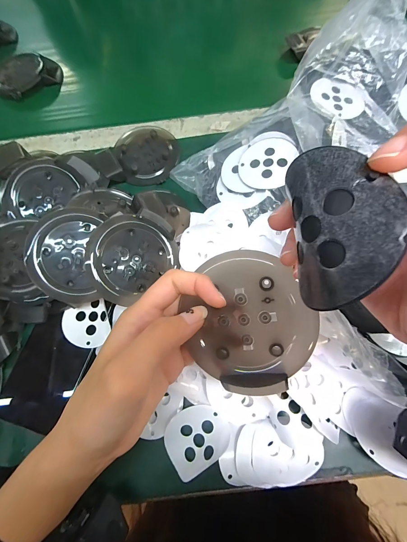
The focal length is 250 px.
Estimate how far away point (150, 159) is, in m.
0.320
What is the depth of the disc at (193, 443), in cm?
22.0
